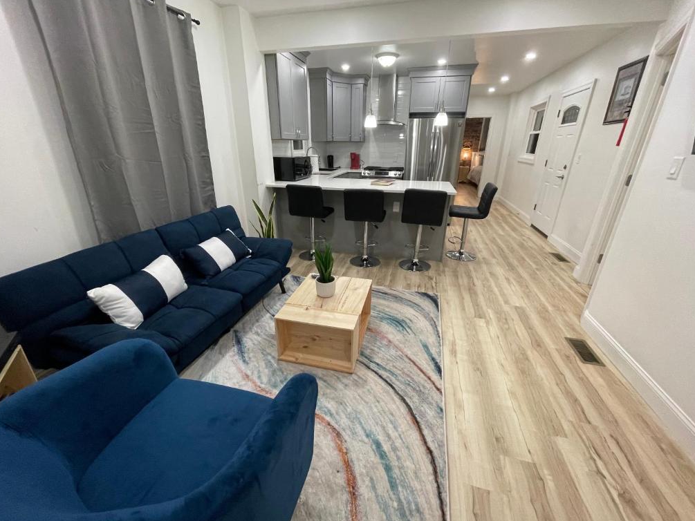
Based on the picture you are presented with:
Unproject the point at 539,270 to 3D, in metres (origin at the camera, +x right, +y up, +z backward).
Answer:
(2.33, -0.12, -3.47)

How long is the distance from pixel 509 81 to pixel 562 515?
6840mm

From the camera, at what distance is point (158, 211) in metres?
2.29

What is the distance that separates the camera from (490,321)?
2.46 m

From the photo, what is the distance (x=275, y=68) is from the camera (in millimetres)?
3330

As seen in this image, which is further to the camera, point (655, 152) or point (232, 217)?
point (232, 217)

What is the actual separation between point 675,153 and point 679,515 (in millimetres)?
1857

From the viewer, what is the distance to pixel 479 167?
927 cm

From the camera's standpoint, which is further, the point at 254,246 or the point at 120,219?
the point at 254,246

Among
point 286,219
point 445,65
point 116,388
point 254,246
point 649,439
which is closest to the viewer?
point 116,388

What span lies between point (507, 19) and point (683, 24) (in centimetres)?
117

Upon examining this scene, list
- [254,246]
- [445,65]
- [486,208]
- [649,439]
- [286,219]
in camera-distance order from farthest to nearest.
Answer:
[445,65]
[286,219]
[486,208]
[254,246]
[649,439]

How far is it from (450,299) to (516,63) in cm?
418

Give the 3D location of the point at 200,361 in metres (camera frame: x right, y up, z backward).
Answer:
(-1.02, -0.70, -1.98)

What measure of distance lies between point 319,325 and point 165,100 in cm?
220

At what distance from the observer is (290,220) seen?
3968 mm

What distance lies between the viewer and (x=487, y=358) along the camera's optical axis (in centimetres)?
204

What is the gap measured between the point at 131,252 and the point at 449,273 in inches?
119

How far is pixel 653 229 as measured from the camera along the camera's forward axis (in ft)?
5.84

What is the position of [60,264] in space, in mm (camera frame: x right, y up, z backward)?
(-1603, -25, -1601)

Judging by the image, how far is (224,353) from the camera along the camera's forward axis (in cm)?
207

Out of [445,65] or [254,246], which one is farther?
[445,65]

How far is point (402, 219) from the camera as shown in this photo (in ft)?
10.4
